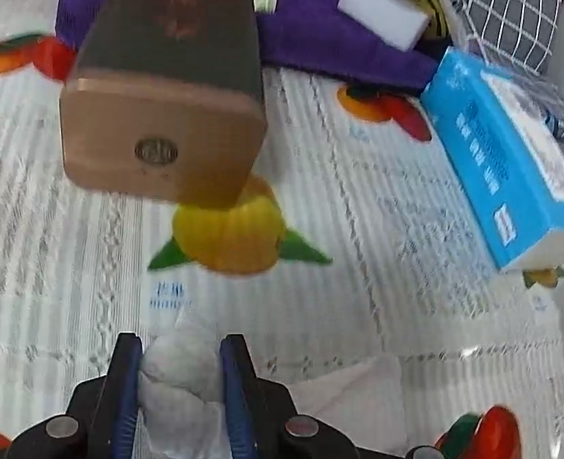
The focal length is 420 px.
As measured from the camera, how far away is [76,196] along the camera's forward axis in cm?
17.6

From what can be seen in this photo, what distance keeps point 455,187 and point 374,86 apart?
98mm

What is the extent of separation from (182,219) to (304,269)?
0.06m

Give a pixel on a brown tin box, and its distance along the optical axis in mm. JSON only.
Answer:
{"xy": [169, 106], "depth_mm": 147}

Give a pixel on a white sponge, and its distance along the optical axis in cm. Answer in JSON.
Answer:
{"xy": [382, 7], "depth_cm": 34.0}

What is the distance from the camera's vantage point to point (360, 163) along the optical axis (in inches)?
10.20

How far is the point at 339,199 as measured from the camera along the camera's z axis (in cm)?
23.5

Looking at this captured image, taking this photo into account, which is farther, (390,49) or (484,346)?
(390,49)

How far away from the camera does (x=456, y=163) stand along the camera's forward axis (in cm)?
29.5

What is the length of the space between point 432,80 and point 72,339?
12.15 inches

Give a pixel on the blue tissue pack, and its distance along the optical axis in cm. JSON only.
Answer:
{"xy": [506, 161], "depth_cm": 24.8}

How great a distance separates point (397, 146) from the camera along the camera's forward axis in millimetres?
285

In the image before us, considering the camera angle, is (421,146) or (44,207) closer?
(44,207)

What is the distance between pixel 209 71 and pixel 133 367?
11.3cm

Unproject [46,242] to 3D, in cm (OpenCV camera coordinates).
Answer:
(-9.8, 0.5, 15.7)

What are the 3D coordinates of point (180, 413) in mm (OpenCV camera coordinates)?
(-27, 53, 111)

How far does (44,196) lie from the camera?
0.17 metres

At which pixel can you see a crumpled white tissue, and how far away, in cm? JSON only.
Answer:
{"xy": [180, 395], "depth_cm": 11.3}

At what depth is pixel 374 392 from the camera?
13.2 centimetres

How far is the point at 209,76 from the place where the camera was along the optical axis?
15.5 cm

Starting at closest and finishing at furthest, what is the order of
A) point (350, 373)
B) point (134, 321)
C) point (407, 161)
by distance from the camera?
point (350, 373), point (134, 321), point (407, 161)
